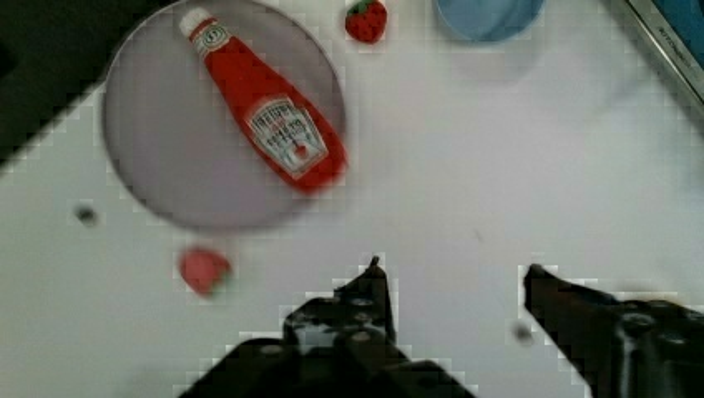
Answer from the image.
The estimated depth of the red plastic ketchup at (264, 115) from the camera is 50cm.
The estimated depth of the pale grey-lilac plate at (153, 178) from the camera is 53cm.
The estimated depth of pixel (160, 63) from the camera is 51cm.
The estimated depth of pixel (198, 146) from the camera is 53cm.
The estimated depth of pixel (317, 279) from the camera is 55cm.
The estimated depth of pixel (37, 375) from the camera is 54cm.
